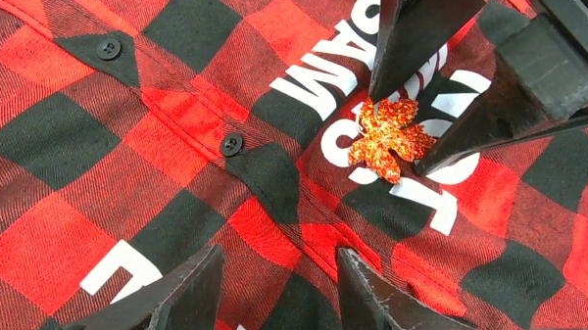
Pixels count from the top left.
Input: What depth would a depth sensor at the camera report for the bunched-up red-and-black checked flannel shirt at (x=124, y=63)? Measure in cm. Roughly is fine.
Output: 19 centimetres, roughly.
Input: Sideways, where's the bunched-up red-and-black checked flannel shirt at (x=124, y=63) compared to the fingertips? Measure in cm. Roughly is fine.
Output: About 8 centimetres left.
